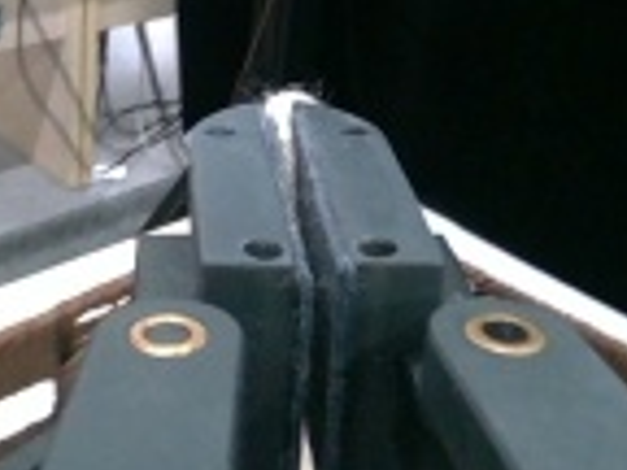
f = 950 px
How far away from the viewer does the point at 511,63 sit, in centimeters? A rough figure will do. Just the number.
152
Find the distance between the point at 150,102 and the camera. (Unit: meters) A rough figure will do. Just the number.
1.96
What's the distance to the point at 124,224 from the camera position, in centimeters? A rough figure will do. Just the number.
177
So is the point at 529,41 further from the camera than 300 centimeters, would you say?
No.
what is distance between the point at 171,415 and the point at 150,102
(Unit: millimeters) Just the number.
1951
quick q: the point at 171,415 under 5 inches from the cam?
Yes.
